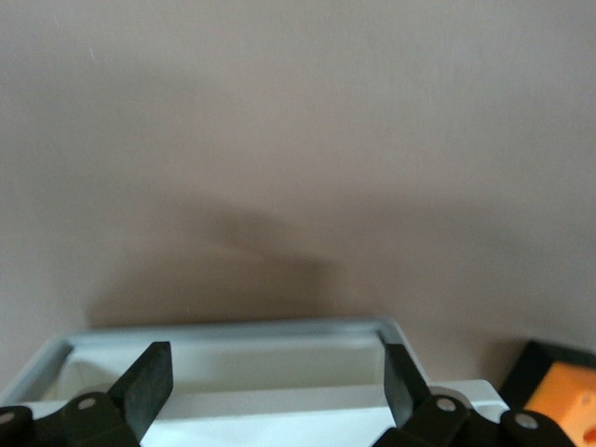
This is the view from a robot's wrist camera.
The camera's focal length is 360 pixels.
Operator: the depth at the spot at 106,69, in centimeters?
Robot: 23 centimeters.
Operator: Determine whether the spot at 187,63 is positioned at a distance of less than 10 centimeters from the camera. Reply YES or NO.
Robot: NO.
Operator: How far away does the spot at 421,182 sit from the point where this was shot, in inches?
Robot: 11 inches.
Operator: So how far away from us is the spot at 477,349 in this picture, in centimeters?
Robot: 34 centimeters.
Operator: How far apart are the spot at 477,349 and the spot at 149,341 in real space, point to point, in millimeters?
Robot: 293 millimeters.
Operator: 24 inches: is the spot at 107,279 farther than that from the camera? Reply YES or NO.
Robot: NO.
